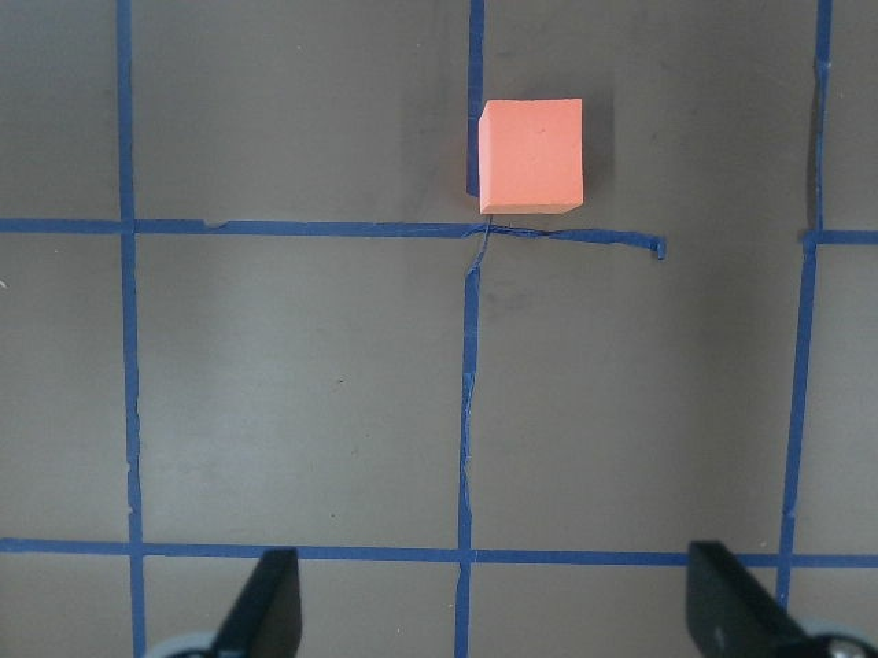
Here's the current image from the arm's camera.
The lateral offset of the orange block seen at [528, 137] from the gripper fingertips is 3.8 centimeters to the right.
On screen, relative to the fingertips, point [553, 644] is lower.
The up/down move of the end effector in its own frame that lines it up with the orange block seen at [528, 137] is 15.0 centimeters up.
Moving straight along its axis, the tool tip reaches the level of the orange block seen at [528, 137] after 24.0 centimeters.
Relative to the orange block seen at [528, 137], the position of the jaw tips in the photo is lower.
